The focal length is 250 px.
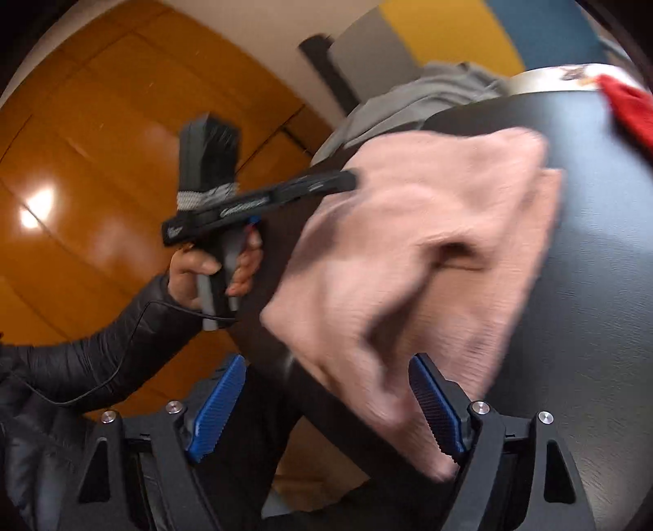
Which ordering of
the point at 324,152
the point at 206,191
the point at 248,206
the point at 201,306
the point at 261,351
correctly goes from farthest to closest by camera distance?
1. the point at 324,152
2. the point at 261,351
3. the point at 201,306
4. the point at 206,191
5. the point at 248,206

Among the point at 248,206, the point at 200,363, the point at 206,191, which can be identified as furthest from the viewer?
the point at 200,363

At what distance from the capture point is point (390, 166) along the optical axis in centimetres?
22.1

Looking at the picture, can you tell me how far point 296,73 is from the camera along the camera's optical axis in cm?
110.4

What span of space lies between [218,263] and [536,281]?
0.807ft

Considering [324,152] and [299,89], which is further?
[299,89]

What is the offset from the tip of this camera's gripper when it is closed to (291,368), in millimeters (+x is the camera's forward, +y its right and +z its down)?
(148, -40, 56)

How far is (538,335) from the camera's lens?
0.384 ft

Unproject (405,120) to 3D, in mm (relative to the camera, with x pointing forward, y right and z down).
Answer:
(602, 236, -491)

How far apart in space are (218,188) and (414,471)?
261mm

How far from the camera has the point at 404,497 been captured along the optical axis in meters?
0.117

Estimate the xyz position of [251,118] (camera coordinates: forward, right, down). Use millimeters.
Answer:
(1143, -416, -940)

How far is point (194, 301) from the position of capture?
230mm

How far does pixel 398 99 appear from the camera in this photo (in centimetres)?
62.7

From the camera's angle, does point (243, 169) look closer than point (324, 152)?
No

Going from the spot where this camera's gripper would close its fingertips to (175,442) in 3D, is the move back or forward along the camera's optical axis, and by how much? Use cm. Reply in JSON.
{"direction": "back", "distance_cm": 7.6}

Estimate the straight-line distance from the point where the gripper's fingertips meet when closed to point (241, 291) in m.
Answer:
0.125

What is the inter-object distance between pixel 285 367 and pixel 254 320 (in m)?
0.156

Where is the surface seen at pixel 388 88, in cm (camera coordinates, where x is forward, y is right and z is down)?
(77.7, 25.5, -81.0)

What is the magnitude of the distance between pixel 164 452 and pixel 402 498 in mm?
150

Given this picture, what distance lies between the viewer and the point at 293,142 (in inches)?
51.13

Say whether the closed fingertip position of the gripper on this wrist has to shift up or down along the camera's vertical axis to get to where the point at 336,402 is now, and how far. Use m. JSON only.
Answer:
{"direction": "down", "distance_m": 0.065}

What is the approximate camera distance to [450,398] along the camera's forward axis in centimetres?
7.7

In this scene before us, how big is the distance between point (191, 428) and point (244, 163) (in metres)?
1.356

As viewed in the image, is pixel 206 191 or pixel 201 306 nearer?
pixel 206 191

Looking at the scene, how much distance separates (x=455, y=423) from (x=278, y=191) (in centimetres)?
14.6

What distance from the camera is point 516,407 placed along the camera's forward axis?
0.346ft
